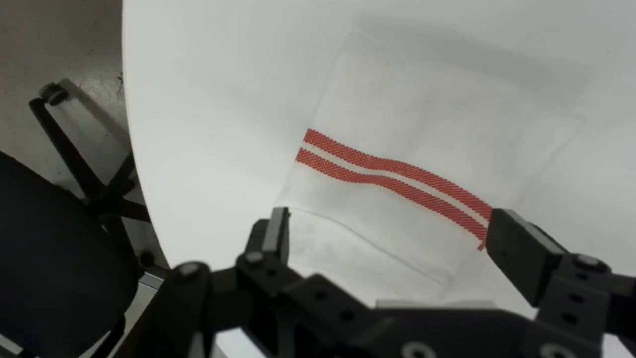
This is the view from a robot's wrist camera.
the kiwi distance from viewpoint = kiwi not found
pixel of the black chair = 49,268
